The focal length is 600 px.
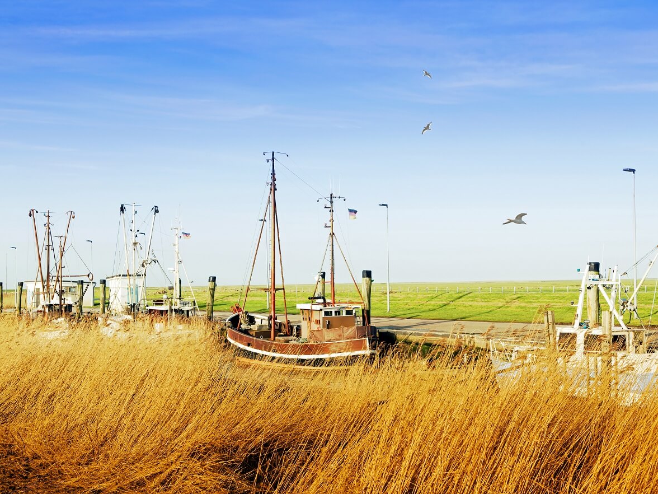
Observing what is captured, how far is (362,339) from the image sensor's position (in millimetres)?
25800

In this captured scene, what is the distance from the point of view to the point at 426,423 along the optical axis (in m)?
6.44

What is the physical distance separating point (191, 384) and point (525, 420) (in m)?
5.42

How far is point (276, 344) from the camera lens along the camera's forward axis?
2811 cm

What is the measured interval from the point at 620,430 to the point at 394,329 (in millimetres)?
29921

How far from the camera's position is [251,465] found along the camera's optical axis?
7.67m

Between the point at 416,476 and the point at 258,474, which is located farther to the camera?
the point at 258,474

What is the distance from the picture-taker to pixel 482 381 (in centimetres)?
799

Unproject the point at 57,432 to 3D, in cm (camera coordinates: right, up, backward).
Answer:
(-393, -269, -862)

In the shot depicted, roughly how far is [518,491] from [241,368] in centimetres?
867

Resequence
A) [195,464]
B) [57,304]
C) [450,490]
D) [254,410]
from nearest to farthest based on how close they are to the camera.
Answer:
[450,490]
[195,464]
[254,410]
[57,304]

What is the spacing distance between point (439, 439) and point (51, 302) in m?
55.2

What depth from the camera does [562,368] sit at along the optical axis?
294 inches

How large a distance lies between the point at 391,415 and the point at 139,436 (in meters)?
3.59

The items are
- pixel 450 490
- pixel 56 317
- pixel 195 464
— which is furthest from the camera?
pixel 56 317

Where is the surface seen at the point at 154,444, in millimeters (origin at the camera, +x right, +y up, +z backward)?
(-2240, -2535, -7621)

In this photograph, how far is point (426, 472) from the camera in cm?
587

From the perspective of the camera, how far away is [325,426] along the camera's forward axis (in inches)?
317

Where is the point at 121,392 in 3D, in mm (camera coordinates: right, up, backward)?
(-3343, -2343, -9584)

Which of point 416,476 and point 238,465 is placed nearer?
point 416,476

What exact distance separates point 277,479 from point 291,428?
109cm

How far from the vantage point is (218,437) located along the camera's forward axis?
306 inches
